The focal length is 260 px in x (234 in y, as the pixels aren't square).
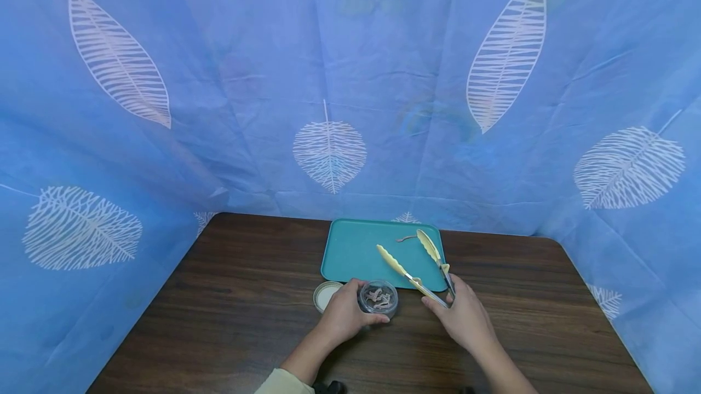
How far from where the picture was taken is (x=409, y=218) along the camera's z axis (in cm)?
73.6

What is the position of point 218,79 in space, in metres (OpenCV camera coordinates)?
(-0.215, -0.227, 0.450)

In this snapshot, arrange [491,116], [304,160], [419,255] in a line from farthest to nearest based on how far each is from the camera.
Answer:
1. [419,255]
2. [304,160]
3. [491,116]

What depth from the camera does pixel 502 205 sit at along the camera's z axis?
62.9 centimetres

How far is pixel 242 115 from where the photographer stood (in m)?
0.507

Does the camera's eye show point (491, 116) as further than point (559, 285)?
No

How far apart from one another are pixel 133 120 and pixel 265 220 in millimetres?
440

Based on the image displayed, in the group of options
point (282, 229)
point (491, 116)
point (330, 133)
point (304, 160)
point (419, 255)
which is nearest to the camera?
point (491, 116)

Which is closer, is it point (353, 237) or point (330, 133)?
point (330, 133)

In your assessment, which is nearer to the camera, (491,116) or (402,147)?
(491,116)

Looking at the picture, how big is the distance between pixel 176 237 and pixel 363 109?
0.562m

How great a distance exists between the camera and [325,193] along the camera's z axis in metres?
0.688

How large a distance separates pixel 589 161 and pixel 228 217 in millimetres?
949

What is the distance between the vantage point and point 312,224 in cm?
79.8

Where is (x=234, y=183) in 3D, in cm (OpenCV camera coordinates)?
(-28.6, -4.1, 68.7)

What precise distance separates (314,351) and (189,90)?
0.548 m

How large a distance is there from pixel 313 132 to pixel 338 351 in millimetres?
488

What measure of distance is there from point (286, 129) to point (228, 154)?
0.155 meters

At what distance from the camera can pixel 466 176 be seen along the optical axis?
571 millimetres

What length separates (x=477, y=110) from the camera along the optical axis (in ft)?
1.477

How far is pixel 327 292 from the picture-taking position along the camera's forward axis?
1.955ft

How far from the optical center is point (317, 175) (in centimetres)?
63.4

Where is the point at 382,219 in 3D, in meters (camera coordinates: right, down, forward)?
(0.113, 0.069, 0.750)
